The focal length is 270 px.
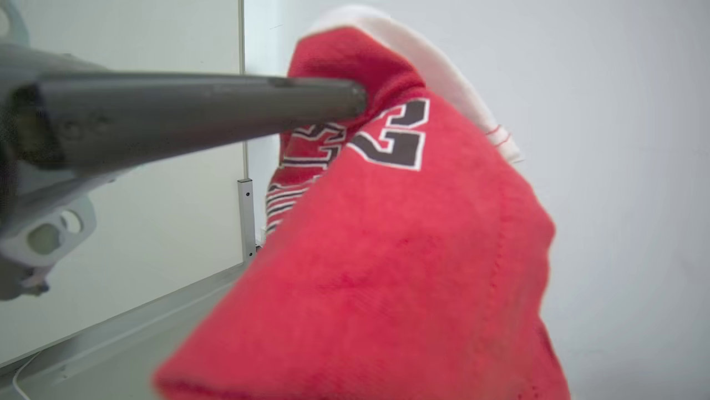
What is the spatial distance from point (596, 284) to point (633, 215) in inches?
5.58

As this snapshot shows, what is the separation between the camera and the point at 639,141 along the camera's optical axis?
1.327 feet

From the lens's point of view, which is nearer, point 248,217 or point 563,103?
point 563,103

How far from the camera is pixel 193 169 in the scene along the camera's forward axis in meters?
0.713

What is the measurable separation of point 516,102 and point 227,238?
838 mm

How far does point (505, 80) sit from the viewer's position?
1.640 ft

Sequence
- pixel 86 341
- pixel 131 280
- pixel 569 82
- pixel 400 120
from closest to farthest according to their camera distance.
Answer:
1. pixel 400 120
2. pixel 569 82
3. pixel 86 341
4. pixel 131 280

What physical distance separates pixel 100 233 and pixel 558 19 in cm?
97.6

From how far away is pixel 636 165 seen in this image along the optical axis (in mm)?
414

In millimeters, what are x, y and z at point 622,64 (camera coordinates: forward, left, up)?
(394, -427, 250)

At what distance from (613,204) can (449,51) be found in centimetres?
42.4

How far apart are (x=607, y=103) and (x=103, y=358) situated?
3.501 feet

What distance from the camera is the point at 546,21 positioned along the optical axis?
43.8cm

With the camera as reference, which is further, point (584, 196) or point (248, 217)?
point (248, 217)

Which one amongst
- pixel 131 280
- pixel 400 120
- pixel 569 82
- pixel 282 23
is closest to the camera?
pixel 400 120

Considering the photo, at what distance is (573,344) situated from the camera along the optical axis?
0.539 m

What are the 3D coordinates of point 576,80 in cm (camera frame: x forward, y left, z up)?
(43.5, -38.1, 24.2)

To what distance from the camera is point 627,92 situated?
0.399m

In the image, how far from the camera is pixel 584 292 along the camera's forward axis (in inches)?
19.89

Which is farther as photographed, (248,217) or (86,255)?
(248,217)

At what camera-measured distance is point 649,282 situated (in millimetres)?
438

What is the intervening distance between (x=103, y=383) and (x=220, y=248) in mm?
418

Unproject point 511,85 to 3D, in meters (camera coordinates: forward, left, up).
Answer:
(0.496, -0.300, 0.259)
